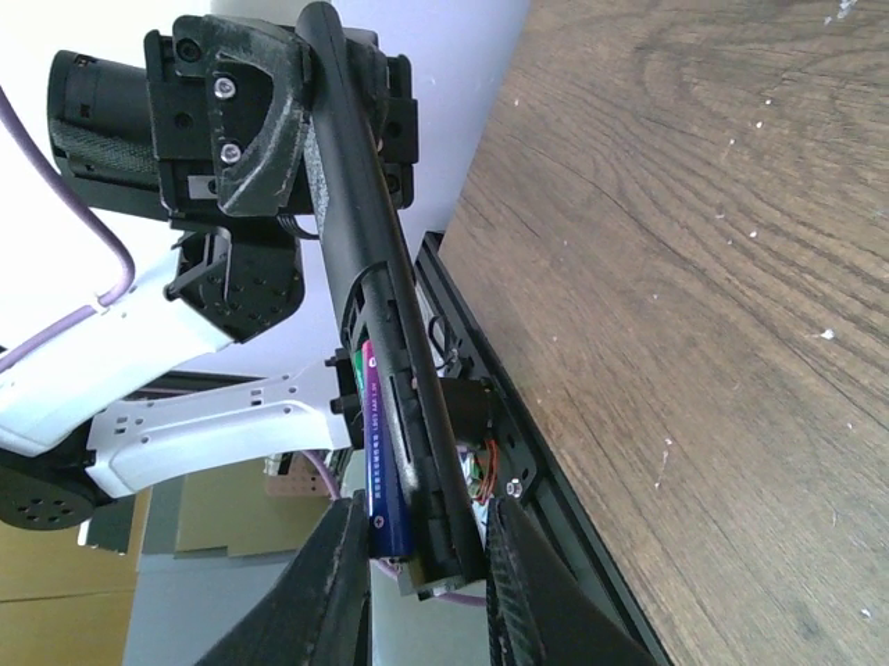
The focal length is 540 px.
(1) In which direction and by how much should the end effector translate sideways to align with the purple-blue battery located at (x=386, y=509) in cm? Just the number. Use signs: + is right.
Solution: -1.1
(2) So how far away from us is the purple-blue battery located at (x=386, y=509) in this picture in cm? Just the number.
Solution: 9.1
